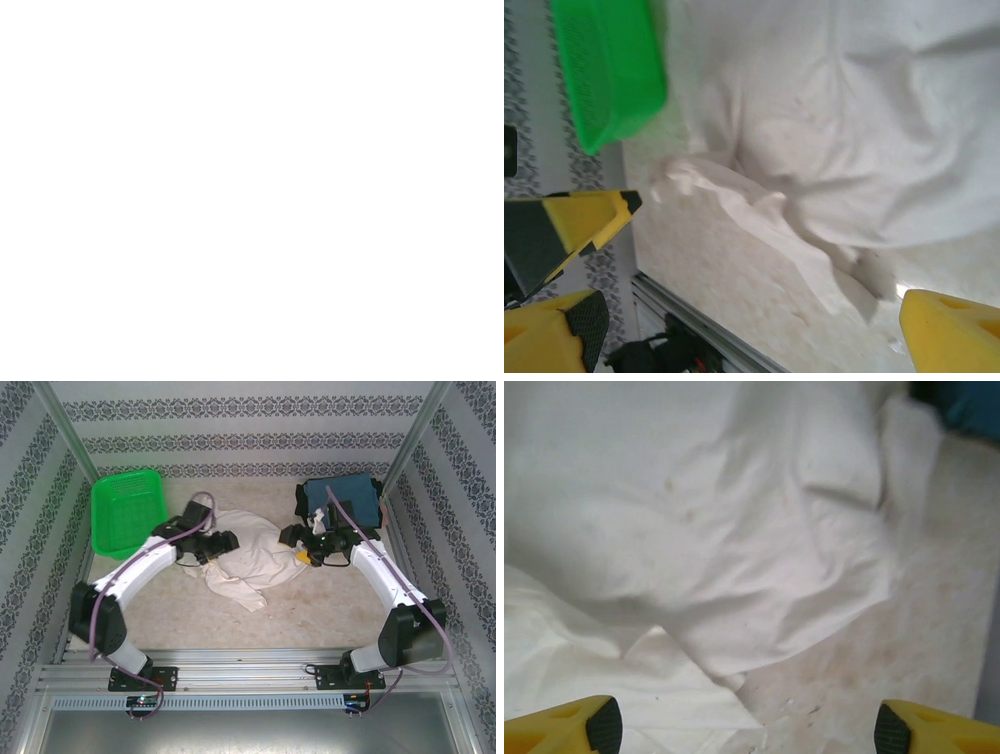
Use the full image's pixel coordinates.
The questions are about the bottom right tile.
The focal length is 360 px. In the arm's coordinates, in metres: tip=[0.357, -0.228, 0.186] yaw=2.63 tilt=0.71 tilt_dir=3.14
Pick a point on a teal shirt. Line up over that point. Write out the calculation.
Teal shirt: pixel (990, 403)
Where the gripper would land: (593, 611)
Gap right in the image ≈ 0.369 m
Gap up in the image ≈ 0.184 m
Image right, in the arm's axes = (cos(yaw), sin(yaw)) = (cos(2.63), sin(2.63)) = (-0.872, 0.490)
Image up, in the arm's axes = (-sin(yaw), cos(yaw)) = (-0.490, -0.872)
Move = gap right × image right + gap up × image up = 0.369 × (-0.872, 0.490) + 0.184 × (-0.490, -0.872) = (-0.412, 0.020) m
Target = tip + move = (0.357, -0.228) + (-0.412, 0.020) = (-0.055, -0.208) m
Length of the move = √((-0.412)² + 0.020²) = 0.412 m
Lined up to begin with (within 0.02 m)? 0.412 ≥ 0.02, so no
